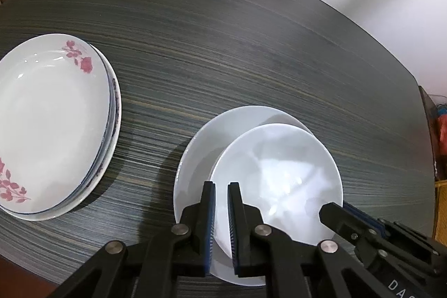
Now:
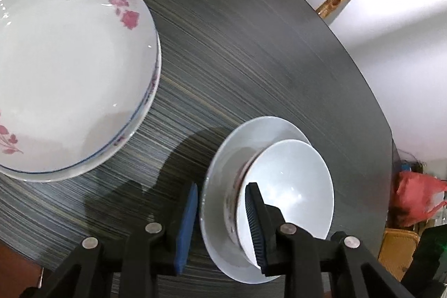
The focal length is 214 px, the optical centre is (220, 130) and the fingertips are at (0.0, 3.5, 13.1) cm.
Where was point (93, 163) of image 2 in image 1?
[84, 193]
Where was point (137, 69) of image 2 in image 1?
[101, 105]
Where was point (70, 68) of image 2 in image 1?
[53, 121]
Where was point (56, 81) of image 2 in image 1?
[44, 135]
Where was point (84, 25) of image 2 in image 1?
[55, 82]
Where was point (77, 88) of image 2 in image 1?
[63, 135]
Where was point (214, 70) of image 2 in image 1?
[189, 80]
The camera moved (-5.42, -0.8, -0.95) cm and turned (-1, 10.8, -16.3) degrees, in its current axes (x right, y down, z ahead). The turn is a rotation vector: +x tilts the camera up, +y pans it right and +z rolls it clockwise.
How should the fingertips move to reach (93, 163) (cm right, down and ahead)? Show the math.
Same point in image 1: (84, 193)
Lens distortion: too large to triangulate
Depth ~ 12.2 cm
Right of the camera ~ -8.4 cm
Down from the camera ~ 2.2 cm
From the fingertips = (right, down, depth) - fingertips = (-8.4, 2.2, 12.2) - (0.0, 3.5, 13.1) = (-8.4, -1.3, -0.9) cm
Would the fingertips close on that exact spot? no
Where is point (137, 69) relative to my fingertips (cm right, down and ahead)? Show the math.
Same point in image 1: (101, 105)
Lens distortion: too large to triangulate
Depth ~ 14.7 cm
Right of the camera ~ -6.2 cm
Down from the camera ~ -4.5 cm
From the fingertips = (right, down, depth) - fingertips = (-6.2, -4.5, 14.7) - (0.0, 3.5, 13.1) = (-6.2, -8.0, 1.6) cm
Would the fingertips close on that exact spot? no
